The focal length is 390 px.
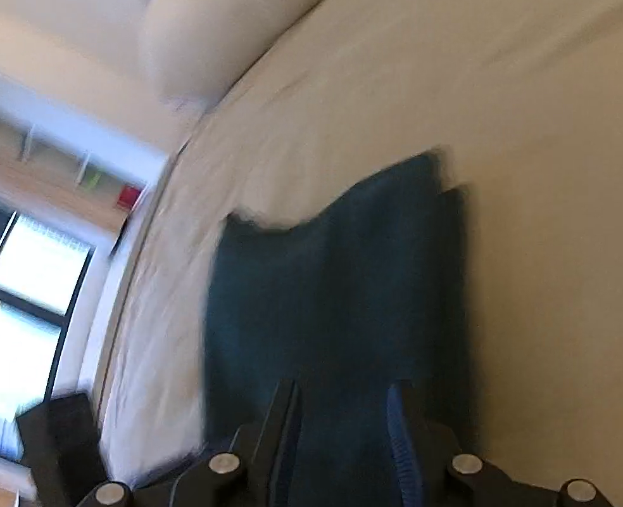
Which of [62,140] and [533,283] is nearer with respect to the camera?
[533,283]

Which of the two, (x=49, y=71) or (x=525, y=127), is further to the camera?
(x=49, y=71)

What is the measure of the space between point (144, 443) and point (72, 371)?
76.77 inches

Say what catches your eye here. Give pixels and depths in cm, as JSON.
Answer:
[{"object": "sweater", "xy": [327, 282], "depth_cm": 27.0}]

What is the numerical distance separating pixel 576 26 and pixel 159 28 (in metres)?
1.144

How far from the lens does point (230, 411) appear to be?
298 millimetres

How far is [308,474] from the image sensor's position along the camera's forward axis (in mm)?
213

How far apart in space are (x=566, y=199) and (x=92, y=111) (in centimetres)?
217.2

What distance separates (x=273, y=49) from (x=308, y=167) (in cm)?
71.5

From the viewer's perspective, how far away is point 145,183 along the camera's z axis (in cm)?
218.3

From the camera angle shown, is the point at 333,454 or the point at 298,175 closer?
the point at 333,454

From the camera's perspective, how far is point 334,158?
390 mm

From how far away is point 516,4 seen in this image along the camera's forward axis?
0.877 ft

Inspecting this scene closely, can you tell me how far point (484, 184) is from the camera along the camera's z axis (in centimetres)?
22.3

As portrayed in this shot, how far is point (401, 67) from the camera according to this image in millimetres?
371

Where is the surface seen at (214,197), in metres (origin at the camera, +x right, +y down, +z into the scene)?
(-0.174, -0.101, 0.679)

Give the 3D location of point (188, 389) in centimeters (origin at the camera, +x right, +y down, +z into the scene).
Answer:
(-14.7, 15.6, 42.4)

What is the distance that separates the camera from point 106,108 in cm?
180.5
